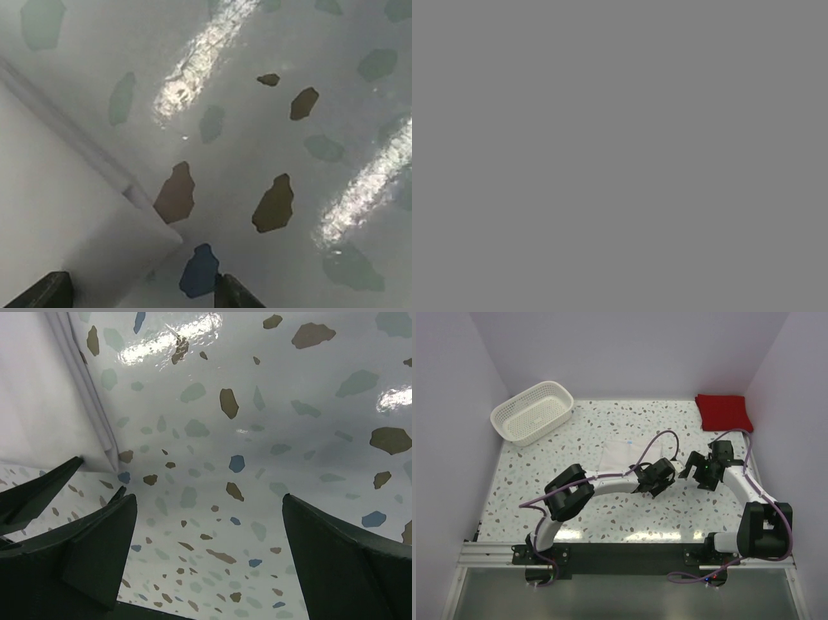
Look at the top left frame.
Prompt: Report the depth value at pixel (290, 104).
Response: 14.8 cm

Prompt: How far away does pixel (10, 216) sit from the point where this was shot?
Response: 14.1 cm

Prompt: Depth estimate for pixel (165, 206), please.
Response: 15.5 cm

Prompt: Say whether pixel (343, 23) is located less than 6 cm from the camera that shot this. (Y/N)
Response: N

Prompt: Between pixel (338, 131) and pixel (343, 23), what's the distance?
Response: 3.0 cm

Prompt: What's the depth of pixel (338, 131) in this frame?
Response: 14.8 cm

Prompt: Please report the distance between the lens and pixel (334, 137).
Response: 14.8 cm

